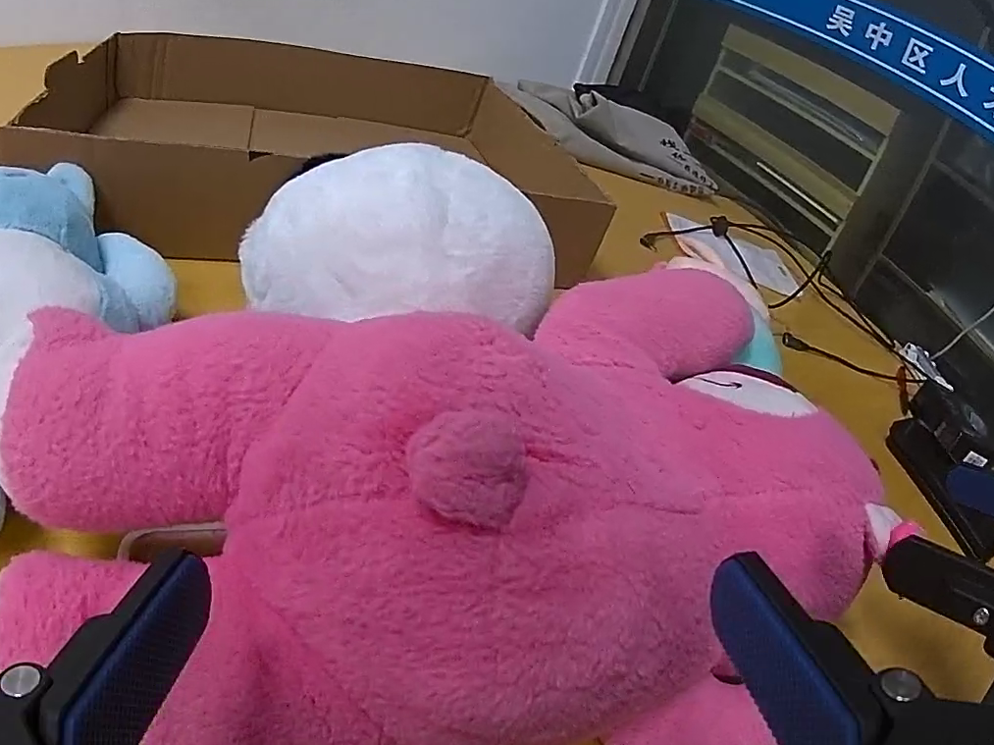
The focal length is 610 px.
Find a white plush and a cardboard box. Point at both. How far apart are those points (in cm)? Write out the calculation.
White plush: at (396, 228), depth ≈ 25.4 cm
Cardboard box: at (168, 153), depth ≈ 31.1 cm
Offset in the image plane ≈ 16.0 cm
Depth offset = 31.1 − 25.4 = 5.7 cm
Distance = √(offset in the image plane² + depth offset²) = √(16.0² + 5.7²) = 17.0 cm
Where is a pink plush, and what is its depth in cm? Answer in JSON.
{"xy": [479, 529], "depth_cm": 12.6}
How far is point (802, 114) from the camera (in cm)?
83.2
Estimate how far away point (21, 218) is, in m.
0.21
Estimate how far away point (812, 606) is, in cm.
18.5
